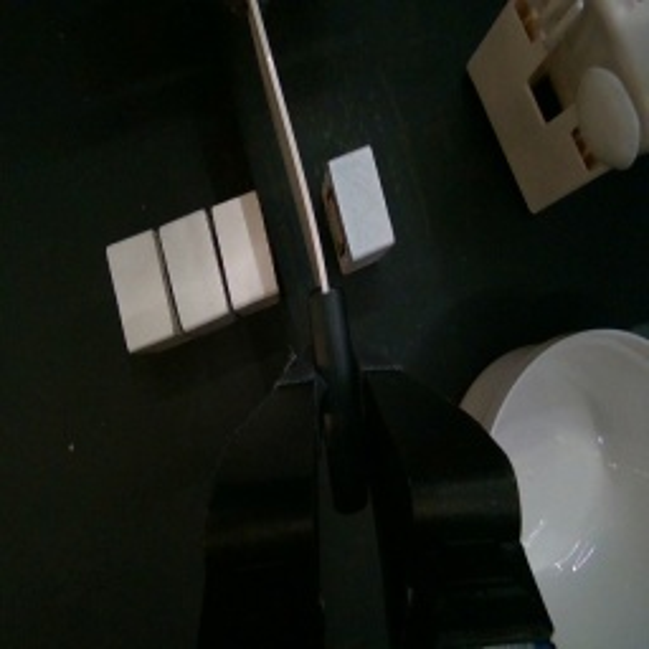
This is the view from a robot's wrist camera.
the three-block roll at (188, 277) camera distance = 0.186 metres
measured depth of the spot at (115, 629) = 0.206 metres
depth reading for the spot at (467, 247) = 0.243 metres
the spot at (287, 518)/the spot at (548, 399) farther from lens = the spot at (548, 399)
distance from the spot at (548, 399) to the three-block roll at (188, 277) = 0.206 metres
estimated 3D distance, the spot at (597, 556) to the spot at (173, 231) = 0.265 metres
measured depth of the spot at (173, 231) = 0.187 metres
